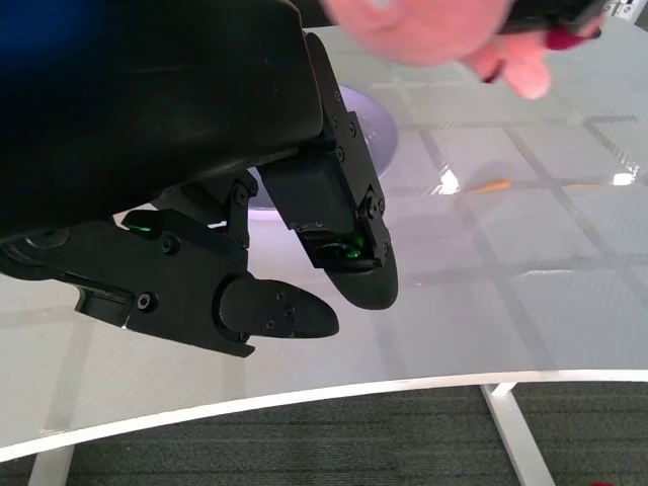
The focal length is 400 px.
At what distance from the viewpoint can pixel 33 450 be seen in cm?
19.9

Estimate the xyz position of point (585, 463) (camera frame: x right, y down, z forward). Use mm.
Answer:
(577, 496, 894)

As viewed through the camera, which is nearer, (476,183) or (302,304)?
(302,304)

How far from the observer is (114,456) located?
33.77 inches

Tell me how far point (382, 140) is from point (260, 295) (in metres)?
0.26

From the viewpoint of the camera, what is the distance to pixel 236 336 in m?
0.11

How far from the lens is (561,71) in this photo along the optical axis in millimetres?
510

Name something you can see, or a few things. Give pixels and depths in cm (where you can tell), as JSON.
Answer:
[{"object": "doll", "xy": [424, 29]}, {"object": "plate", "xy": [375, 127], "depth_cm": 35.3}]

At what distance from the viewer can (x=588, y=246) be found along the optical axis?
0.30 m

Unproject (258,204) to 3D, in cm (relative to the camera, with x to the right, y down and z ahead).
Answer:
(-5.1, -2.8, 29.1)

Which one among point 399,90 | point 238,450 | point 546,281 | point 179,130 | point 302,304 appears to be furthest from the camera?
point 238,450

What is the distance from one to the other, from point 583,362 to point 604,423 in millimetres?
958

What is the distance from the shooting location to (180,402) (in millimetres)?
211

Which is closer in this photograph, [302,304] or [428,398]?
[302,304]

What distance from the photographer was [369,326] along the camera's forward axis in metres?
0.25

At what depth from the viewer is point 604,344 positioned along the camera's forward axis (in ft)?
0.80

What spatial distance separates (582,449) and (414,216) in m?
0.93

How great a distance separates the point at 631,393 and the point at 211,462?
1038mm
